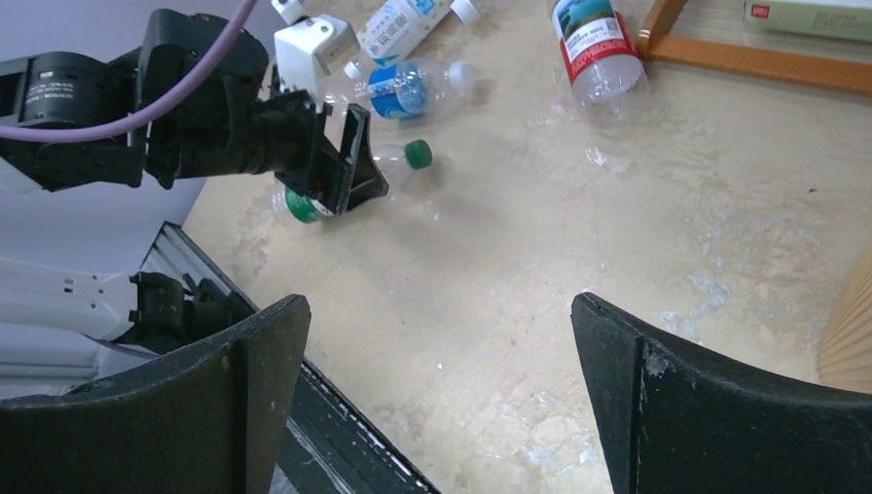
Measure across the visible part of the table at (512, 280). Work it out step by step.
Real size ≈ 52.3 cm
Edges: (345, 394), (800, 87)
Apparent size = √((800 − 345)² + (394 − 87)²) = 549 px
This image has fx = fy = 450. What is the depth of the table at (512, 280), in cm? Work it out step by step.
Depth = focal length × real size / apparent size = 450 × 52.3 / 549 = 42.9 cm
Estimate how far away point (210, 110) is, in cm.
31.0
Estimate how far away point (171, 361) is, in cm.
8.9
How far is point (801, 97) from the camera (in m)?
0.35
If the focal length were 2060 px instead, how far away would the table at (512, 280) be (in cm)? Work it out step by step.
Depth = focal length × real size / apparent size = 2060 × 52.3 / 549 = 196.2 cm
